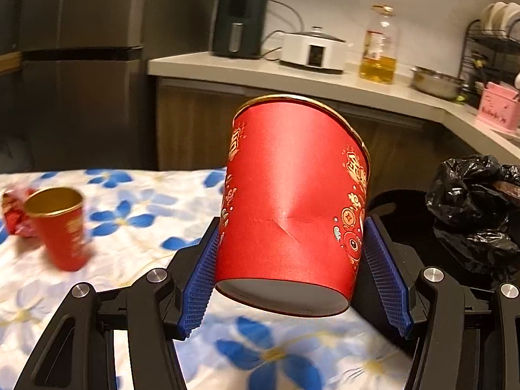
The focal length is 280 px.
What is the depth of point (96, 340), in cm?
4.7
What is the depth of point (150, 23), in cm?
73.8
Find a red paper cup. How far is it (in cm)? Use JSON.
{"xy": [293, 212], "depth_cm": 8.9}
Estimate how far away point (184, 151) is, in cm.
93.2
